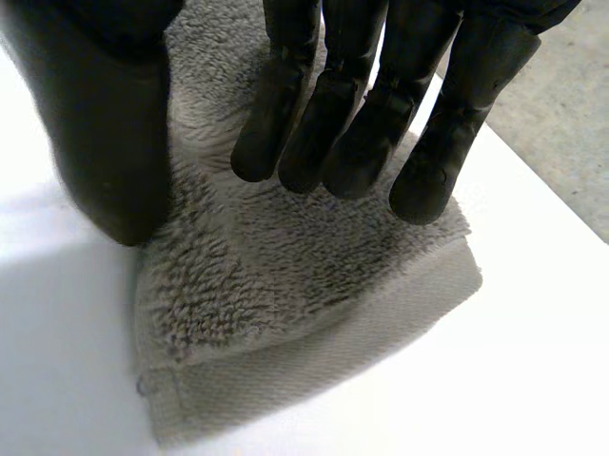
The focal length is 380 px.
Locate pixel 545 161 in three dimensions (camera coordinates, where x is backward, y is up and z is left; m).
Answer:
(-0.546, 0.094, -0.359)

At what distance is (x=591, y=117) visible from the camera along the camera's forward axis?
503mm

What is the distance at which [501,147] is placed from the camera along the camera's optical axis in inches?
20.87

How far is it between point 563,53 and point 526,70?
45mm

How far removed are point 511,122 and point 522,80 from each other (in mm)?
59

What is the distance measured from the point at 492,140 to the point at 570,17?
182 millimetres

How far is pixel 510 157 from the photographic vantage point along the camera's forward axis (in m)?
0.519

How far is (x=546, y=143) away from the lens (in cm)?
54.1

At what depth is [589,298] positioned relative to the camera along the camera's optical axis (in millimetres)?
294

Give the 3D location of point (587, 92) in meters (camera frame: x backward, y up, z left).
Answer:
(-0.500, 0.178, -0.386)

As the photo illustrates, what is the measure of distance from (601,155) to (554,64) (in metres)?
0.141

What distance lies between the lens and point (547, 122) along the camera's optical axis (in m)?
0.534

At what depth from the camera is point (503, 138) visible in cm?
57.0

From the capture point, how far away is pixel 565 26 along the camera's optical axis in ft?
1.634

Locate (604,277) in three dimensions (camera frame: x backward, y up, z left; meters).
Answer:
(-0.366, -0.052, -0.299)

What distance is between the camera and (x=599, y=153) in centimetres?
50.6
